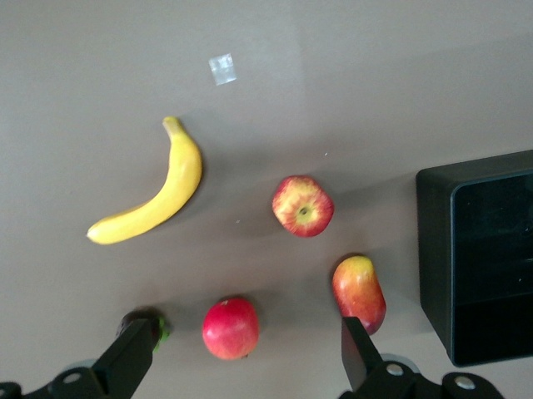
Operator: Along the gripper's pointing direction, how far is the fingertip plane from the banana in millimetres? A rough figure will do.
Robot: 236
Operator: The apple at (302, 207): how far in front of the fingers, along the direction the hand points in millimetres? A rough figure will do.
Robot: 207
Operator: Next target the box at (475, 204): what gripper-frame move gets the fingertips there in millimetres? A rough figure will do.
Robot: 289 right, 37 up, 275 forward
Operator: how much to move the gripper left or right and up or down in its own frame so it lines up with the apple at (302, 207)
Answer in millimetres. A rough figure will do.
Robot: 48 right, 39 up
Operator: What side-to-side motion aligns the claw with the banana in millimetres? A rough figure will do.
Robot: 178 left
